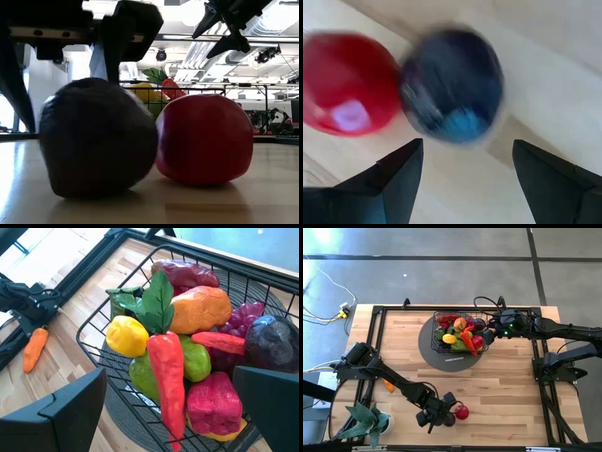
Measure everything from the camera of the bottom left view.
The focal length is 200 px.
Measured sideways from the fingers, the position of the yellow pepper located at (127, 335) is 43 mm left.
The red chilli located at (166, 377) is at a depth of 217 mm.
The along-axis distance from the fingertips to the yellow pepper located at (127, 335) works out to 149 mm.
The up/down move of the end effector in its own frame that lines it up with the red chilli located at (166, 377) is 58 mm down.
